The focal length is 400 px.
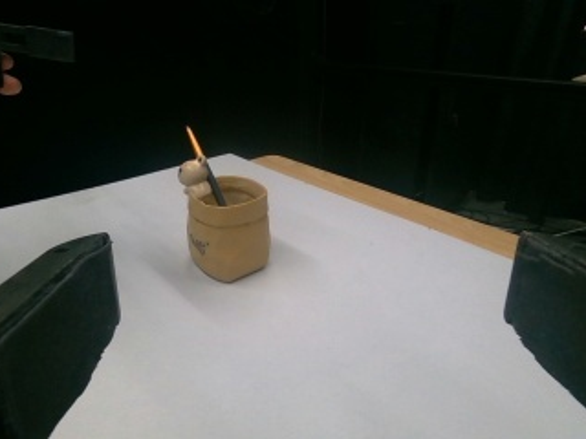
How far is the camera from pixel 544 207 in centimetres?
192.2

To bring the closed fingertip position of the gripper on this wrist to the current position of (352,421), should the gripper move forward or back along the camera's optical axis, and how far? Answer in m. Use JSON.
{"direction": "forward", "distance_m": 0.126}

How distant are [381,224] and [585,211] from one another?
184.7cm

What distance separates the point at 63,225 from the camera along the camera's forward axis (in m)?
0.459

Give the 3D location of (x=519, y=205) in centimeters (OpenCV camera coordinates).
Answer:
(111.0, -6.7, 200.5)

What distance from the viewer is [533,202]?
6.443 ft

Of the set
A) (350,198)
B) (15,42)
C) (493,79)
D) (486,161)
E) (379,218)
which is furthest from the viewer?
(486,161)

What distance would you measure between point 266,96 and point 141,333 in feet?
3.620

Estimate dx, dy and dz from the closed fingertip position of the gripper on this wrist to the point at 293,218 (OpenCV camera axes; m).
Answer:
(-0.003, -0.008, 0.374)

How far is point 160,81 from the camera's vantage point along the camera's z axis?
0.948 metres

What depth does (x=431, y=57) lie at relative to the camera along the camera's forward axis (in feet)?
4.797

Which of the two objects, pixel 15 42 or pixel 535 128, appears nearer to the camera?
pixel 15 42

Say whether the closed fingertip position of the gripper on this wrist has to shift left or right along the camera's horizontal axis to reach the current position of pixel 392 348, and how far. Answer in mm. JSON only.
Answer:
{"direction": "right", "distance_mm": 69}

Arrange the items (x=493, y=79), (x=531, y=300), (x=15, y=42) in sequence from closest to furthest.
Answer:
(x=531, y=300)
(x=15, y=42)
(x=493, y=79)

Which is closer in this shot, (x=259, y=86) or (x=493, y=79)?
(x=493, y=79)

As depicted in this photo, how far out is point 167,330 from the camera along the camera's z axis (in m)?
0.306

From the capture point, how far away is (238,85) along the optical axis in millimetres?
1171

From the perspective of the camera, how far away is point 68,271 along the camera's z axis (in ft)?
0.230

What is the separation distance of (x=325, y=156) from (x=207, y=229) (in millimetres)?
1444

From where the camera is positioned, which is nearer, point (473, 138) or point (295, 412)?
point (295, 412)

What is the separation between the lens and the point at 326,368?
0.903 ft

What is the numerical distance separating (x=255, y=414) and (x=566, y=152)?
2.050 metres

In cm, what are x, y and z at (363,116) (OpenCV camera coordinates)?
(28.3, -41.9, 162.6)

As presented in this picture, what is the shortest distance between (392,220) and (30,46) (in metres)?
0.405

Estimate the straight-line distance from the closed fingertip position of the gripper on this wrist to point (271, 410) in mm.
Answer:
172

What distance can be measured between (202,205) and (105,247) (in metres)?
0.259

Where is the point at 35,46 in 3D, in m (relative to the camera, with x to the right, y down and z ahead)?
(-0.216, -0.145, 0.321)
